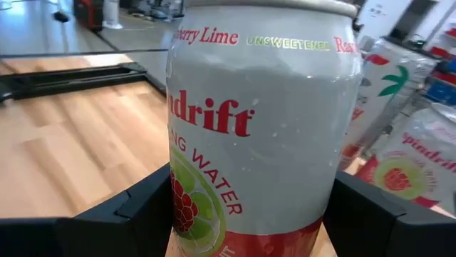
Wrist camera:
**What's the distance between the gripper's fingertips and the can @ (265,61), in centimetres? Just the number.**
6.4

